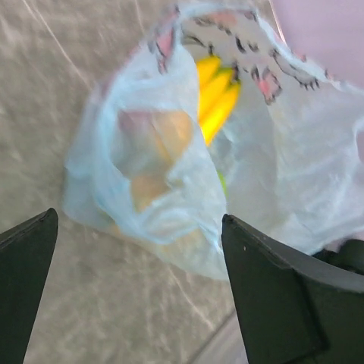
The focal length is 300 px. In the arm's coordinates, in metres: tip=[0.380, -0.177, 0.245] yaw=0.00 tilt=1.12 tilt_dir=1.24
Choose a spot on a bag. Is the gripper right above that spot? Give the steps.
Bag: pixel (159, 190)
Spot straight below the gripper: (33, 220)
Error right in the picture ≈ 0.072 m
Error up in the picture ≈ 0.026 m
Picture right, in the arm's axes = (cos(yaw), sin(yaw)) = (cos(0.00), sin(0.00)) = (1.000, 0.000)
Picture up, in the arm's axes = (-sin(yaw), cos(yaw)) = (0.000, 1.000)
Move = error right × picture right + error up × picture up = 0.072 × (1.000, 0.000) + 0.026 × (0.000, 1.000) = (0.072, 0.026) m
New position = tip + move = (0.380, -0.177) + (0.072, 0.026) = (0.452, -0.151) m
Distance to move = √(0.072² + 0.026²) = 0.077 m
Lined up (within 0.02 m)? 0.077 ≥ 0.02, so no
